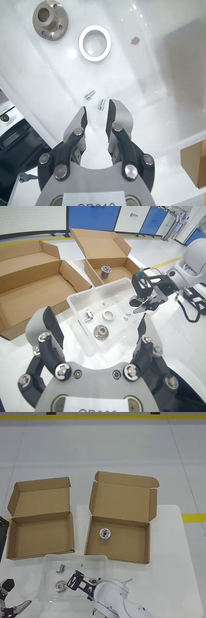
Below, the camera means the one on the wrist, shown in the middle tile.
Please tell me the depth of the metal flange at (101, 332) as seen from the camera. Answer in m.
Around 0.346 m.

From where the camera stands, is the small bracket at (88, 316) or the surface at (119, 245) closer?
The small bracket at (88, 316).

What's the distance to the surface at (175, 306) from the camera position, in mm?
Around 592 mm.

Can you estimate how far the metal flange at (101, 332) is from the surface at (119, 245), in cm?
Around 62.2 cm.

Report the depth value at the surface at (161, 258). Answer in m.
Around 2.933 m.

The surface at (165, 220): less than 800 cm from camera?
Yes.

